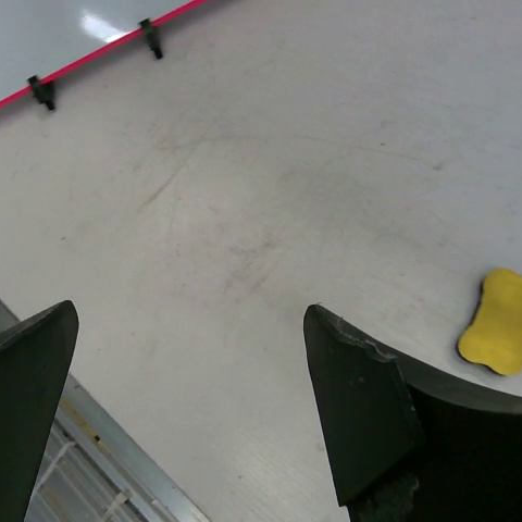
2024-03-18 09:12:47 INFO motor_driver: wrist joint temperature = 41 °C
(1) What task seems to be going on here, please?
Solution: Possibly tidying or wiping a whiteboard.
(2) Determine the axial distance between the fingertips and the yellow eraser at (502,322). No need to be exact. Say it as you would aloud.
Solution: seventy-five millimetres
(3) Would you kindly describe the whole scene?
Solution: Two dark gripper jaws reach in from the bottom of the view over a pale, scuffed surface. A yellow object with rounded lobes and a dark underside lies at the right edge, and a glossy whitish panel with a pinkish-red border and two black clips is at the top left. At the bottom left, a grey metallic edge borders an area with clear or pale strips.
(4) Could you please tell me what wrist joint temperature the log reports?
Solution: The log reports a wrist joint temperature of 41 °C.
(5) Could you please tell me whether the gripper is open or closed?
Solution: It is open.
